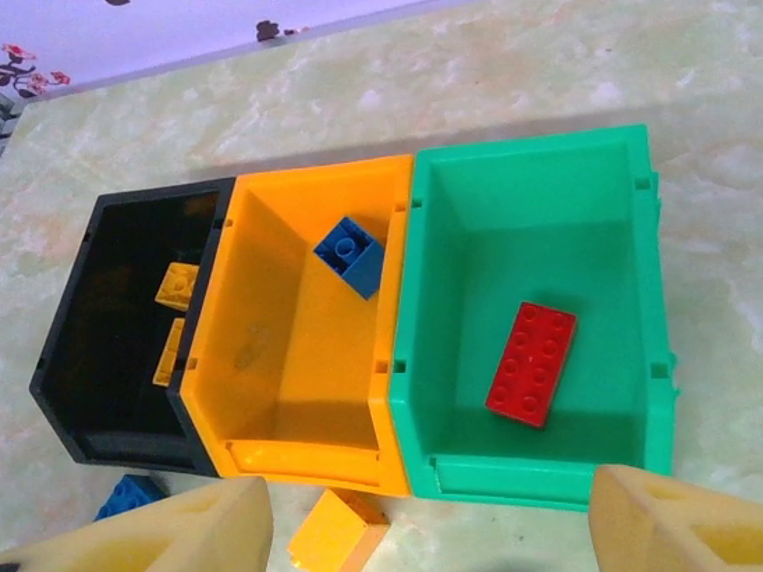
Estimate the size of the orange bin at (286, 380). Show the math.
True size ≈ 18.1 cm
Edges: (293, 481), (297, 170)
Size in pixels = √((297 - 293)² + (481 - 170)²) = 311 px
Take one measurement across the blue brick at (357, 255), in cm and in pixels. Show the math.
True size ≈ 3.1 cm
Edges: (340, 275), (373, 239)
Size in pixels = √((373 - 340)² + (275 - 239)²) = 49 px
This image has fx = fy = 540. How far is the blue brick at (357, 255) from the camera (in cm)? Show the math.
Depth = focal length · true size / size in pixels = 540 · 3.1 / 49 = 34.2 cm
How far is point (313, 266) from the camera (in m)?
0.390
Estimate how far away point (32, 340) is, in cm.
46.7
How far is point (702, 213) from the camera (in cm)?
31.7
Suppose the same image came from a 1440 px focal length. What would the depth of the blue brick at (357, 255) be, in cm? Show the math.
Depth = focal length · true size / size in pixels = 1440 · 3.1 / 49 = 91.1 cm
